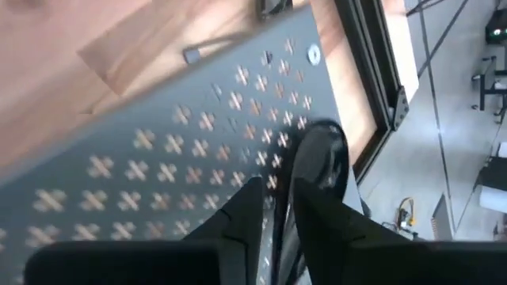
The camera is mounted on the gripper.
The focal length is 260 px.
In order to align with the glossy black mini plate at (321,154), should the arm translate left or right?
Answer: right
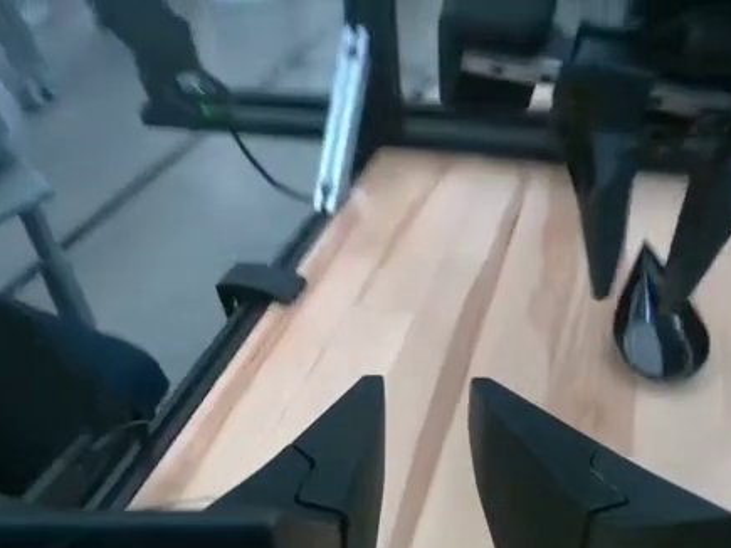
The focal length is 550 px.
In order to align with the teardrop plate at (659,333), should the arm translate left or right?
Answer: right
